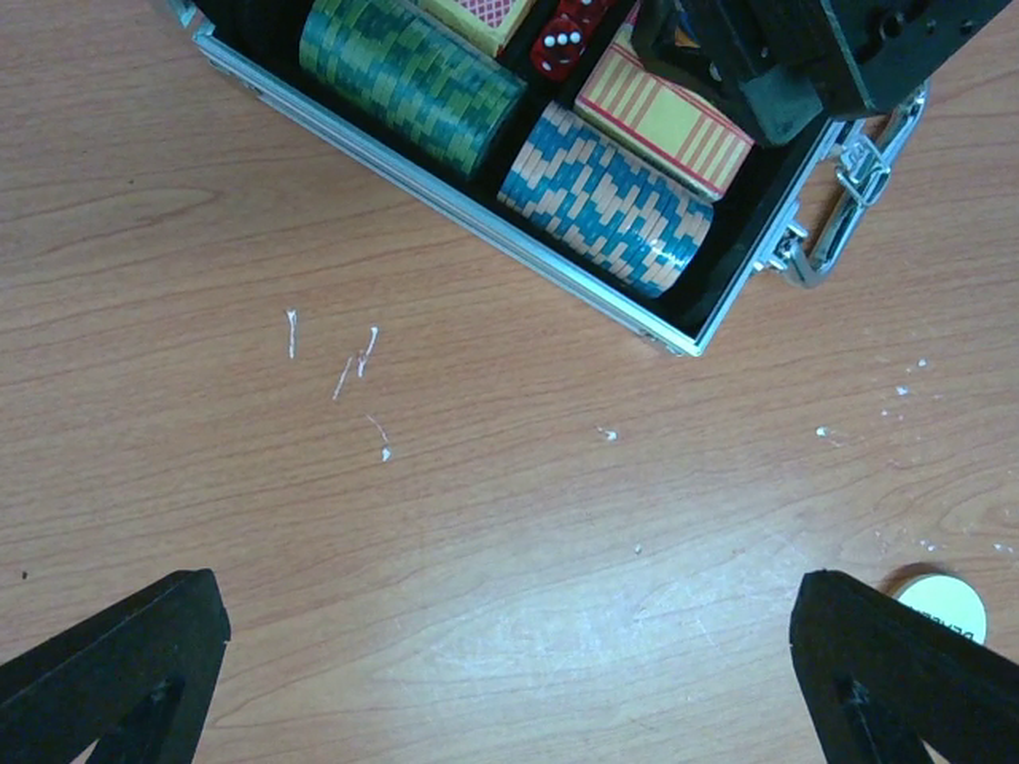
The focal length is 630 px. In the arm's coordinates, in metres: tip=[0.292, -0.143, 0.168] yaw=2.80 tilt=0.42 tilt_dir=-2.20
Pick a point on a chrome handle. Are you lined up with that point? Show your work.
Chrome handle: pixel (865, 159)
Where the gripper would land: (459, 460)
Gap right in the image ≈ 0.159 m
Gap up in the image ≈ 0.118 m
Image right, in the arm's axes = (cos(yaw), sin(yaw)) = (cos(2.80), sin(2.80)) = (-0.942, 0.335)
Image up, in the arm's axes = (-sin(yaw), cos(yaw)) = (-0.335, -0.942)
Move = gap right × image right + gap up × image up = 0.159 × (-0.942, 0.335) + 0.118 × (-0.335, -0.942) = (-0.189, -0.058) m
Goal = tip + move = (0.292, -0.143) + (-0.189, -0.058) = (0.103, -0.201) m
Length of the move = √((-0.189)² + (-0.058)²) = 0.198 m
Lined up (within 0.02 m)? 0.198 ≥ 0.02, so no
